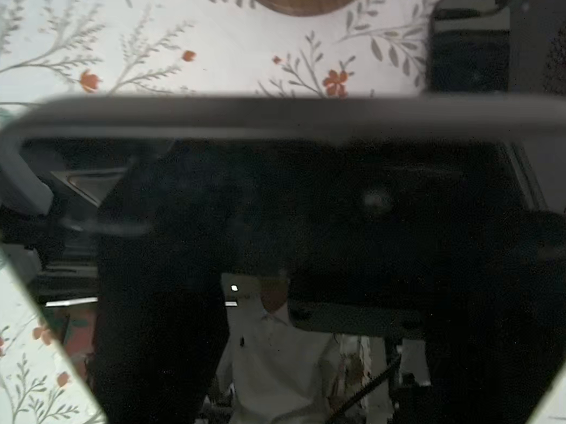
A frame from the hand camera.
Compute the depth of the surface at (413,54) in camera coordinates.
Answer:
174 mm.
Kindly provide the distance between the surface at (16,6) and the surface at (437,10).
Answer:
225 mm.
How far does the surface at (437,10) lie from the point of view of this shot?
Answer:
163 mm.
Please determine how far apart the surface at (413,54) and the surface at (370,19) are.
Answer:
27 mm.
Which is the more distant of the surface at (16,6) and the surface at (370,19)?
Answer:
The surface at (16,6).
Is it the surface at (19,319) or the surface at (308,46) that's farther from the camera?
Answer:
The surface at (19,319).
